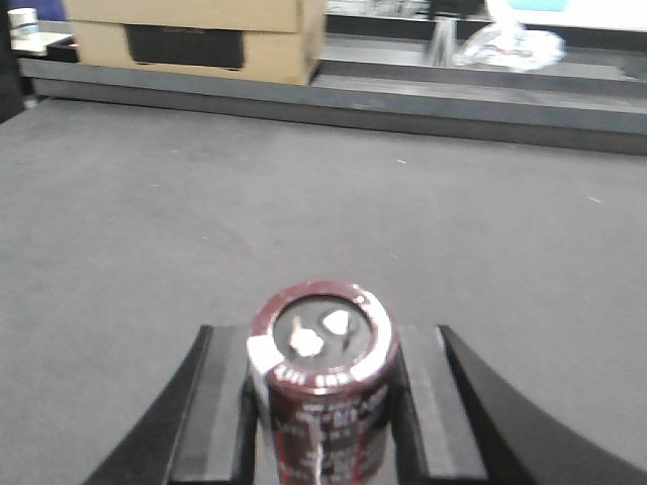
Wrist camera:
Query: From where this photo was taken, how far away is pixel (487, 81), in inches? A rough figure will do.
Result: Somewhere near 42 in.
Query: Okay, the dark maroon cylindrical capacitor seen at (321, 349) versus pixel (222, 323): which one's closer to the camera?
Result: That's the dark maroon cylindrical capacitor seen at (321, 349).
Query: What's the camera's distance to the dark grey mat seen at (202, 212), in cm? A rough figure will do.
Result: Depth: 73 cm.
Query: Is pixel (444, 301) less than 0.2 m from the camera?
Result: No.
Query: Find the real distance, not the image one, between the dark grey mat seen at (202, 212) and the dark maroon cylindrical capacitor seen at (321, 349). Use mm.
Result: About 652 mm, straight-line.
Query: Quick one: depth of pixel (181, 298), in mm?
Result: Close to 584 mm.
